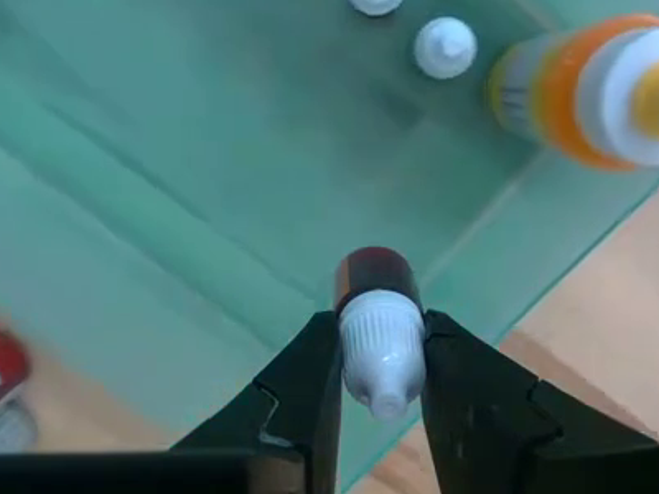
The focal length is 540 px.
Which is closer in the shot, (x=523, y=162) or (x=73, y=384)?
(x=523, y=162)

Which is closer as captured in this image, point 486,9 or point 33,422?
point 486,9

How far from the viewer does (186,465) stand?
1.36 inches

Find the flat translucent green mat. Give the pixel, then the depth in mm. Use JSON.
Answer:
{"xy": [145, 205], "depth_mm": 220}

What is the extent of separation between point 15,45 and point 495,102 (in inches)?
7.12

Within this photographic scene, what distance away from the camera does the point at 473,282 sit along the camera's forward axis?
217 mm

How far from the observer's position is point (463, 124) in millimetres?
199

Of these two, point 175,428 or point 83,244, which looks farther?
point 175,428

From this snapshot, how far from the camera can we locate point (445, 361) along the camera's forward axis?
86 millimetres

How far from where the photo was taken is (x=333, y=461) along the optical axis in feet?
0.25

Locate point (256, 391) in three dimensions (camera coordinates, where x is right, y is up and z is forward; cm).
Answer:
(-1.0, -1.9, 7.2)

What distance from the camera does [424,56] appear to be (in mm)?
163

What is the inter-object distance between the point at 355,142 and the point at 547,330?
112 mm

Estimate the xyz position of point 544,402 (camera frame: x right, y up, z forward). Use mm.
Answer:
(28, -20, 69)

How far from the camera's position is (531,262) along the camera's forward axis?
0.21 meters

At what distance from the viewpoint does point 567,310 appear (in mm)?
218

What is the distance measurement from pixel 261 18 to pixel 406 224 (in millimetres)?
94

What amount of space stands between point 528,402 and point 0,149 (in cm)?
22.6

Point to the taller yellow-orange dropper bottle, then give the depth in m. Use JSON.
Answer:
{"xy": [621, 96], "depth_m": 0.102}
